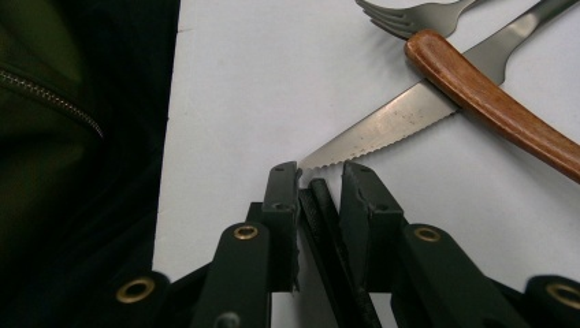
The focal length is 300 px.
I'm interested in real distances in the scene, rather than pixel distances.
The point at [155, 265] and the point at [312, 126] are 3.1 in apart.
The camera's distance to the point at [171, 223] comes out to 4.4 in.
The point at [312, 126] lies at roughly 4.9 in from the camera.
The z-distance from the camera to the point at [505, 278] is 4.0 in.
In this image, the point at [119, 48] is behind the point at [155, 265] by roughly 4.4 in.
